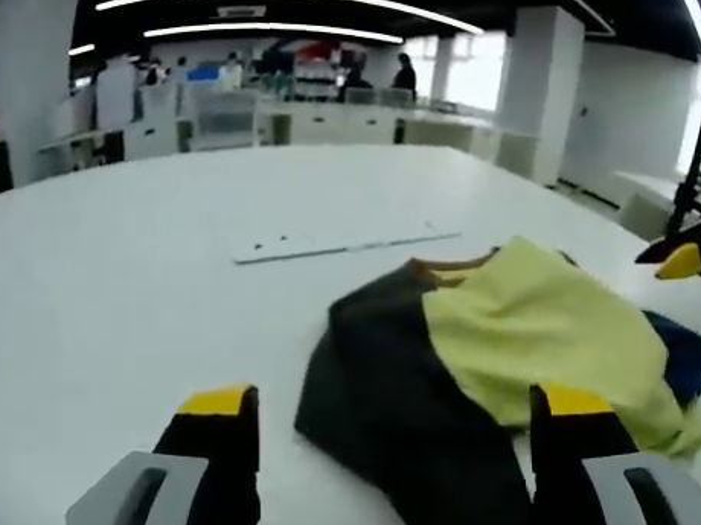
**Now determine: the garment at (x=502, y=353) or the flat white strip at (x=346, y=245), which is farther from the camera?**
the flat white strip

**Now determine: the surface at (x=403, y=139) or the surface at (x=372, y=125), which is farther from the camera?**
the surface at (x=403, y=139)

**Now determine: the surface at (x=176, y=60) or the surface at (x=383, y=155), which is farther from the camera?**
the surface at (x=176, y=60)

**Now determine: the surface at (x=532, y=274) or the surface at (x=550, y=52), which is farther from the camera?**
the surface at (x=550, y=52)

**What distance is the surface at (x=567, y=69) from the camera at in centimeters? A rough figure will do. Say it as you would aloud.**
three hundred seven centimetres

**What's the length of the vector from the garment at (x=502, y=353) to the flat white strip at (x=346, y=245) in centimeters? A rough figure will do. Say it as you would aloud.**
twenty-two centimetres

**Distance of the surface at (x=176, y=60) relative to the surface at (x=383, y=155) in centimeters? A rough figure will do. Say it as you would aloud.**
six hundred thirty-eight centimetres

